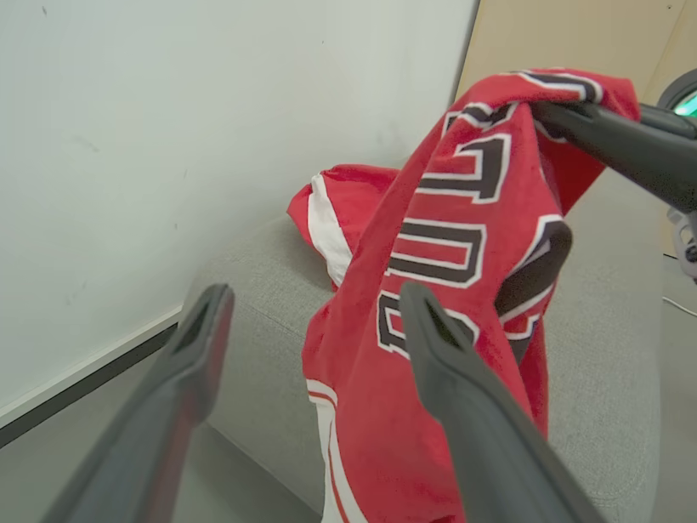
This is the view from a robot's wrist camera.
In camera coordinates, pixel (524, 133) has a depth of 151mm.
Taking depth into account, pixel (132, 124) and pixel (535, 229) are 626mm apart.
The extra depth of pixel (132, 124) over pixel (259, 349) is 121mm.
Seen from the camera, pixel (49, 55) lies at a depth of 464mm.
